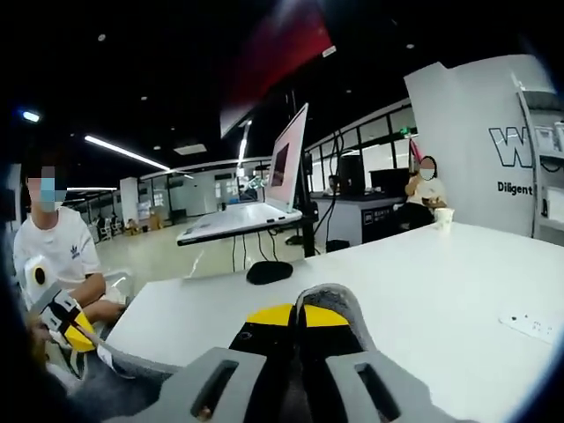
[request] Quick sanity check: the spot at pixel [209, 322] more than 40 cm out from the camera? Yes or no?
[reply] No
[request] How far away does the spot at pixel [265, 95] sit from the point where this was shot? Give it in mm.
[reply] 396
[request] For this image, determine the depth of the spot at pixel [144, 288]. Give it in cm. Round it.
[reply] 33
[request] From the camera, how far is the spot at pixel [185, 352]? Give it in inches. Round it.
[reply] 7
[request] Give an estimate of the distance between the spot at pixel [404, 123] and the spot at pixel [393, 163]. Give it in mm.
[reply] 852
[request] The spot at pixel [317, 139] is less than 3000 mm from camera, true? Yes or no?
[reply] No
